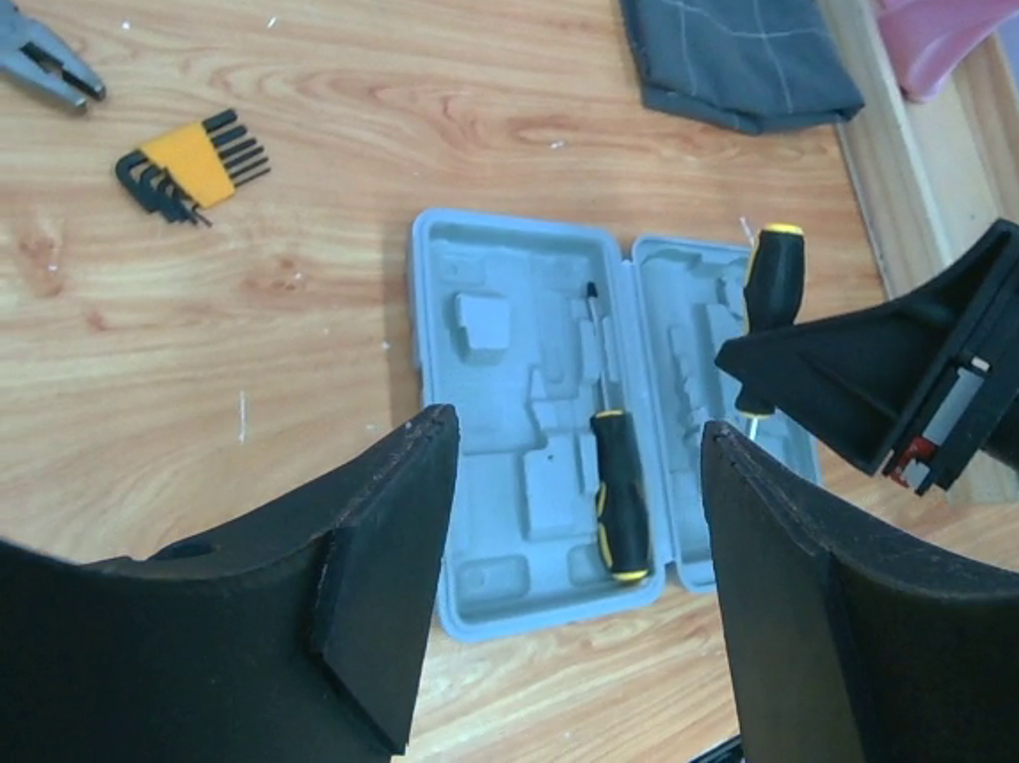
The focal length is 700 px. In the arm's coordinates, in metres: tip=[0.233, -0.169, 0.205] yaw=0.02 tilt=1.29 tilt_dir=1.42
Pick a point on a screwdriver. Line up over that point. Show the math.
Screwdriver: pixel (623, 513)
Where the gripper would land: (356, 518)
Gap right in the image ≈ 0.123 m
Gap up in the image ≈ 0.011 m
Image right, in the arm's axes = (cos(yaw), sin(yaw)) = (cos(0.02), sin(0.02)) = (1.000, 0.020)
Image up, in the arm's axes = (-sin(yaw), cos(yaw)) = (-0.020, 1.000)
Move = gap right × image right + gap up × image up = 0.123 × (1.000, 0.020) + 0.011 × (-0.020, 1.000) = (0.123, 0.013) m
Goal = tip + move = (0.233, -0.169) + (0.123, 0.013) = (0.356, -0.156) m
Length of the move = √(0.123² + 0.013²) = 0.124 m
Lined up before the move (within 0.02 m)? 0.124 ≥ 0.02, so no
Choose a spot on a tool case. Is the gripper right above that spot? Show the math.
Tool case: pixel (507, 349)
Where the gripper would land: (356, 518)
Gap right in the image ≈ 0.062 m
Gap up in the image ≈ 0.090 m
Image right, in the arm's axes = (cos(yaw), sin(yaw)) = (cos(0.02), sin(0.02)) = (1.000, 0.020)
Image up, in the arm's axes = (-sin(yaw), cos(yaw)) = (-0.020, 1.000)
Move = gap right × image right + gap up × image up = 0.062 × (1.000, 0.020) + 0.090 × (-0.020, 1.000) = (0.060, 0.091) m
Goal = tip + move = (0.233, -0.169) + (0.060, 0.091) = (0.293, -0.078) m
Length of the move = √(0.060² + 0.091²) = 0.109 m
Lined up (within 0.02 m)? 0.109 ≥ 0.02, so no
